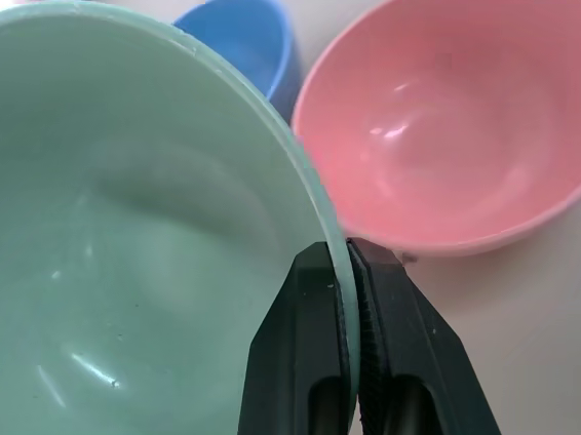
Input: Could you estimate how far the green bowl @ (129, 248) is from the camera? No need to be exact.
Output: roughly 0.13 metres
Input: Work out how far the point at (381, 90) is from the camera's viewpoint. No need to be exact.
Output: roughly 0.23 metres
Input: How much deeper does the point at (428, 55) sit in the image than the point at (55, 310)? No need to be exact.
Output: roughly 0.07 metres
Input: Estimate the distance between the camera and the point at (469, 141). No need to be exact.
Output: roughly 0.21 metres
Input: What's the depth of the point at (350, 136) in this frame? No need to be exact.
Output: roughly 0.22 metres
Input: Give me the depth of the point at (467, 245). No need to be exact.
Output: roughly 0.13 metres
